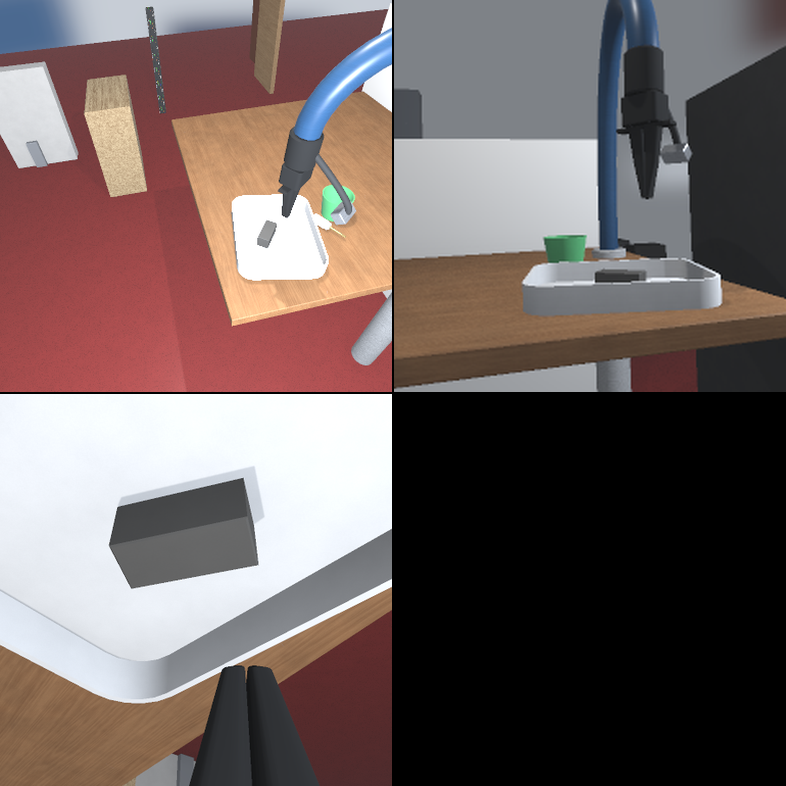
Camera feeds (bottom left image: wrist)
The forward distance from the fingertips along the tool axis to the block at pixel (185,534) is 10.6 cm.
